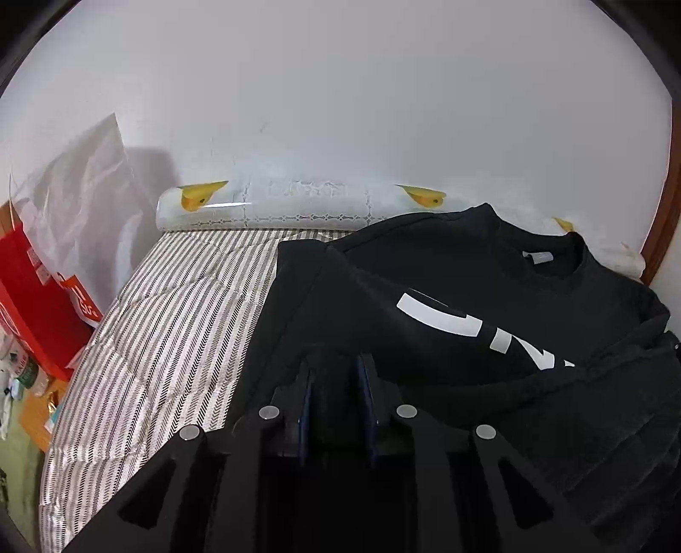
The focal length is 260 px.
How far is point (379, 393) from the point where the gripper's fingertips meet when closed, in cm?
4.5

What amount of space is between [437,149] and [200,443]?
0.330 m

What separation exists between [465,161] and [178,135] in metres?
0.361

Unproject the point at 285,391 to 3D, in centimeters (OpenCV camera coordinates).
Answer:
(-1.9, 3.6, 8.9)

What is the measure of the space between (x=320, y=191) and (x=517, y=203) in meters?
0.274

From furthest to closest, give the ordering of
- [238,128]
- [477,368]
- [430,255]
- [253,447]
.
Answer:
[238,128] → [430,255] → [477,368] → [253,447]

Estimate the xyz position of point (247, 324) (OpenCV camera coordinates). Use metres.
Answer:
(-0.063, 0.022, 0.172)

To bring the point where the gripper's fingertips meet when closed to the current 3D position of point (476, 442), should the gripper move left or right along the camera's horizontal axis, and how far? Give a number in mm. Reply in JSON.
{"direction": "right", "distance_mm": 40}

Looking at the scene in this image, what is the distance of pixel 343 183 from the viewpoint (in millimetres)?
270

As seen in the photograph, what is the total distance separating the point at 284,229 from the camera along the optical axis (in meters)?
0.263

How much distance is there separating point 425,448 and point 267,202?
0.248m

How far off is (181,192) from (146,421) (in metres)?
0.244

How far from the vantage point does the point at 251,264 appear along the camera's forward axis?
22.1cm

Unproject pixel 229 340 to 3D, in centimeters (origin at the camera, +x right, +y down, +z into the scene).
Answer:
(-7.2, 3.2, 16.1)

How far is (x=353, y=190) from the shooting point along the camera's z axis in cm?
25.6

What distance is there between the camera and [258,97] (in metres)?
0.219

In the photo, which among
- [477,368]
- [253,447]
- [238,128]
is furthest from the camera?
[238,128]

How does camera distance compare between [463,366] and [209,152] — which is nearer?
[463,366]

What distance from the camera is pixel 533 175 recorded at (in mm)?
260

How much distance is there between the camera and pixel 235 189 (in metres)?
0.246

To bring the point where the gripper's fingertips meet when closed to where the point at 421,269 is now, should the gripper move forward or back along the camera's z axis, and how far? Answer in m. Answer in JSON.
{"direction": "forward", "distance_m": 0.070}

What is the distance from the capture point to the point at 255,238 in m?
0.252

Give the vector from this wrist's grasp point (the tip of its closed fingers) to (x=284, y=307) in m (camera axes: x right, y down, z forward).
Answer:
(-0.031, -0.026, 0.020)

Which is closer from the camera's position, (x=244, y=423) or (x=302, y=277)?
(x=244, y=423)

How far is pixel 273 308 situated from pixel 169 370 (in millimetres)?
83

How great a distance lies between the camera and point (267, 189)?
0.821ft

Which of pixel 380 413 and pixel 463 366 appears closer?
pixel 380 413
